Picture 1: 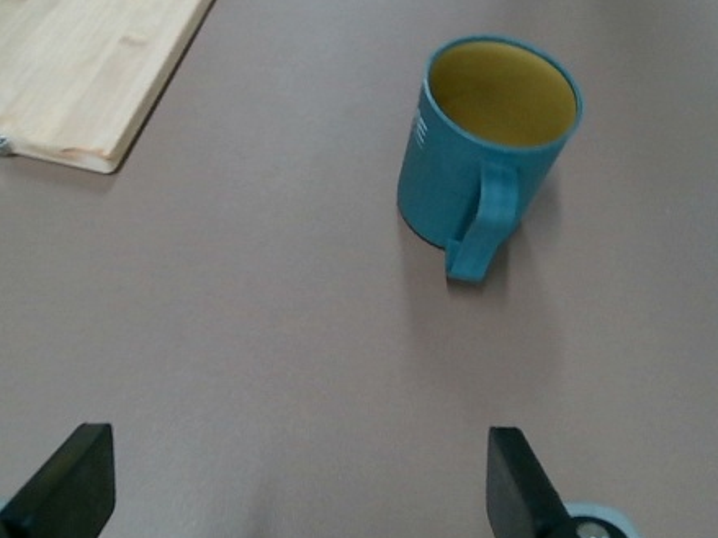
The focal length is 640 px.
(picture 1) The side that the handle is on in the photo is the right.
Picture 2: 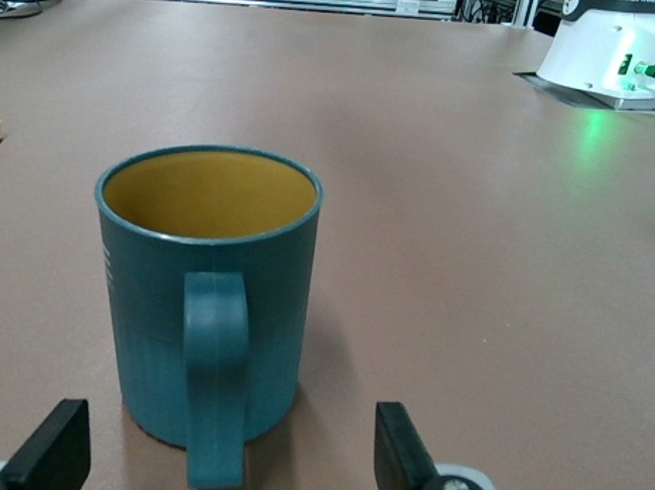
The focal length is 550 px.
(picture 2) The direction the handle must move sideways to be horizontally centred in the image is right.
